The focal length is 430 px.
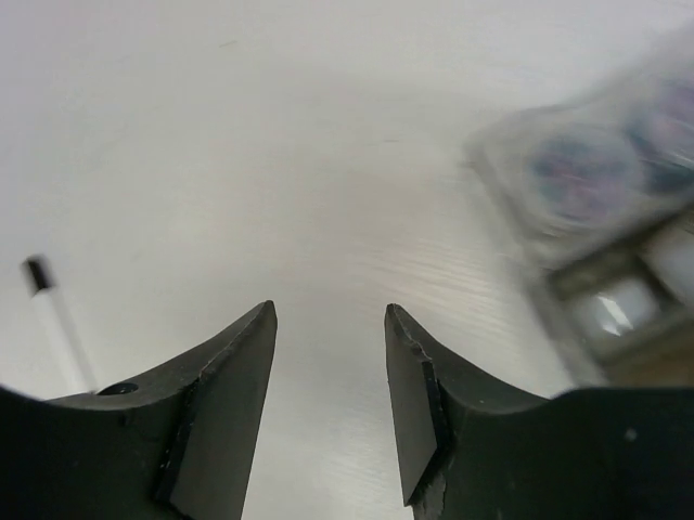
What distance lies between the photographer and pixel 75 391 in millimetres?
316

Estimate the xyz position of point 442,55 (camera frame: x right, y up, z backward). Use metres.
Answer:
(0.069, 0.152, -0.303)

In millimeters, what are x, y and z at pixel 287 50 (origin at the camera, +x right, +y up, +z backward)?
(-45, 165, -322)

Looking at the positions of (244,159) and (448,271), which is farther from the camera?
(244,159)

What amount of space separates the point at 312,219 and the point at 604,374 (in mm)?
215

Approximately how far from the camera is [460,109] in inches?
11.68

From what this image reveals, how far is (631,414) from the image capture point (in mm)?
33

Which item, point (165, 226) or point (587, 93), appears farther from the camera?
point (165, 226)

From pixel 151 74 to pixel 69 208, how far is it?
4.94 inches

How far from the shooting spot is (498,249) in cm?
28.2

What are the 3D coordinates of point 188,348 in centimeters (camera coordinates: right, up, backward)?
(-11.6, -5.9, -30.7)

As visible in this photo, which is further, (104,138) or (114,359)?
(104,138)

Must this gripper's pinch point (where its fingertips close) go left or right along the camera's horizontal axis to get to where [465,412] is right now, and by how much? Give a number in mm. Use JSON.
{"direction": "right", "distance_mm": 23}

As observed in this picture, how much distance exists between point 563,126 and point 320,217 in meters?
0.161

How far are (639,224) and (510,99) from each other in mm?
123

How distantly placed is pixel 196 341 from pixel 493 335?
207 millimetres

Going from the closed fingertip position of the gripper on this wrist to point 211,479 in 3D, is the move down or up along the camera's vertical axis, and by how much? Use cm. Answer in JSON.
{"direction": "down", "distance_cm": 2.6}

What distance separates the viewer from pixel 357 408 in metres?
0.285

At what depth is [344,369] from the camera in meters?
0.289

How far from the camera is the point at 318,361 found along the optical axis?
0.292m

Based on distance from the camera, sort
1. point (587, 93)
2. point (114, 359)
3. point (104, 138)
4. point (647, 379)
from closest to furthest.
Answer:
point (647, 379) < point (587, 93) < point (114, 359) < point (104, 138)

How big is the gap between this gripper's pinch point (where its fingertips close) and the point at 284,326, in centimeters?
15.6

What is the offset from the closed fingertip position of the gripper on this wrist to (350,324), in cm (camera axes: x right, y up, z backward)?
(0.9, -2.3, -14.2)

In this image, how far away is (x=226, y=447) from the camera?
92 millimetres

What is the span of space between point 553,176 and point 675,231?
6.6 cm

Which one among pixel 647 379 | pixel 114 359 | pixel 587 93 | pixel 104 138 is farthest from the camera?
pixel 104 138

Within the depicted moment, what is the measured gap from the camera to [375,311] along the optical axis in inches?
11.42
